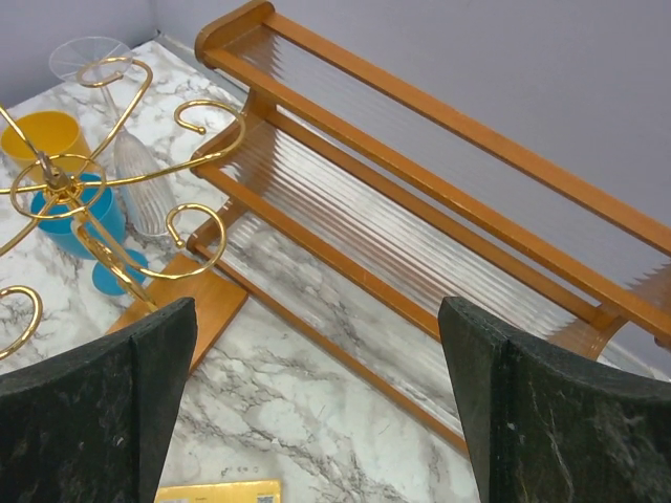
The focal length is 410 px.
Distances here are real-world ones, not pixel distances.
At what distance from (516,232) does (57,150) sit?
564 millimetres

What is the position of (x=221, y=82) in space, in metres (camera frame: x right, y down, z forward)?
(-0.230, -0.340, 0.815)

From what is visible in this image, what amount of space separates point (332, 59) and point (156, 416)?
39.4 centimetres

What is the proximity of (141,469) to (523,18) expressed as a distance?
0.510 meters

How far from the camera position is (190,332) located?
0.140 meters

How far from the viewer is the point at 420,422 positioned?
0.529m

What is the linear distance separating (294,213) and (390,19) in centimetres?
30.9

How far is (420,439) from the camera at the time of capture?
1.704 feet

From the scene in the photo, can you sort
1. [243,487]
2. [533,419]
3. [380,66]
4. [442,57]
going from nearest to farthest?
[533,419]
[243,487]
[442,57]
[380,66]

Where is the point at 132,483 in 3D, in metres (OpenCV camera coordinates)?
(-0.050, 0.056, 0.099)

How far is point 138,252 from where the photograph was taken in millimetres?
607

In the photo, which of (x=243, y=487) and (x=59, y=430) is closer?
(x=59, y=430)

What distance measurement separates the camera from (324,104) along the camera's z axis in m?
0.467

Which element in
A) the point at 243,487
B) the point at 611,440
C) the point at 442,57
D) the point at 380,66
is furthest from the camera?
the point at 380,66

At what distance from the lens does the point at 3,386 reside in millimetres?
74

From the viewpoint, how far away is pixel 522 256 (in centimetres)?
48.5

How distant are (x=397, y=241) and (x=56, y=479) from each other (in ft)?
2.017

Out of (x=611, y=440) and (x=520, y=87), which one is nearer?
(x=611, y=440)

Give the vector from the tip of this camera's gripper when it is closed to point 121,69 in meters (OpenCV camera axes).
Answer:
(-0.166, -0.165, 0.177)

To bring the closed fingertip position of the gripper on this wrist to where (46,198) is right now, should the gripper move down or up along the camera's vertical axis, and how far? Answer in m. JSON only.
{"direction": "up", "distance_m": 0.055}

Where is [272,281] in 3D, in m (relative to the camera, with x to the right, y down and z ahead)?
(-0.096, 0.041, 0.607)

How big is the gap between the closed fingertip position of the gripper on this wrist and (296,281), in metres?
0.466

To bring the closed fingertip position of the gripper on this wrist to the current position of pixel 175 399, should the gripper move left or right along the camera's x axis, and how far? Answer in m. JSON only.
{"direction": "left", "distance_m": 0.043}

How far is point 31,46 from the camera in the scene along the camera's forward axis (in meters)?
0.729

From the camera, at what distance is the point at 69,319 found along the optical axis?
0.545 m

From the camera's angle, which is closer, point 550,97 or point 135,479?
point 135,479

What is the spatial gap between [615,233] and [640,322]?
96mm
